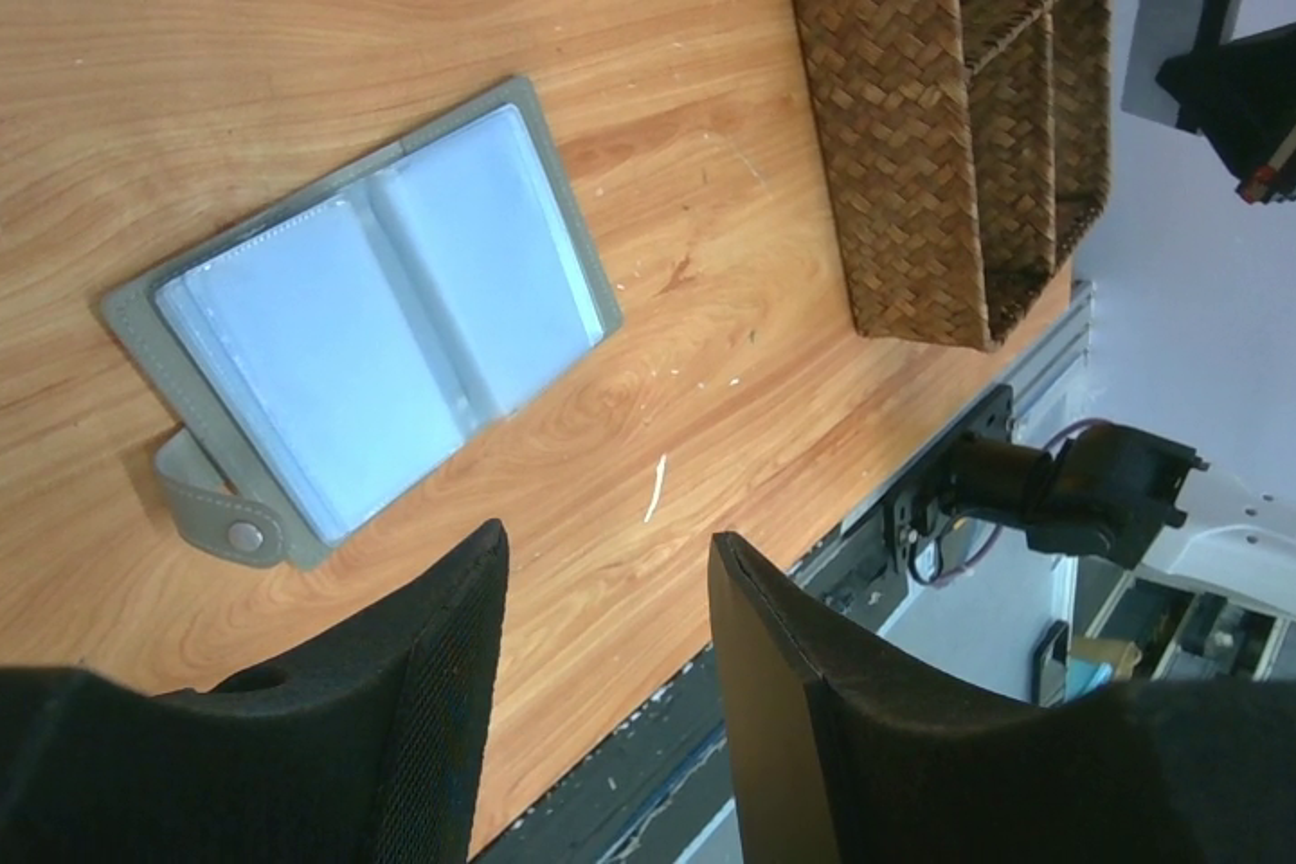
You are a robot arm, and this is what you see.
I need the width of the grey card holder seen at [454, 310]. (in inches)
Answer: roughly 3.9 in
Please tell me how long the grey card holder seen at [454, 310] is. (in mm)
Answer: roughly 172 mm
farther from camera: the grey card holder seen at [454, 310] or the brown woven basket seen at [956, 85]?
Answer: the brown woven basket
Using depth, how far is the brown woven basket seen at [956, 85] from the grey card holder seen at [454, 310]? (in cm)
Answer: roughly 24.4 cm
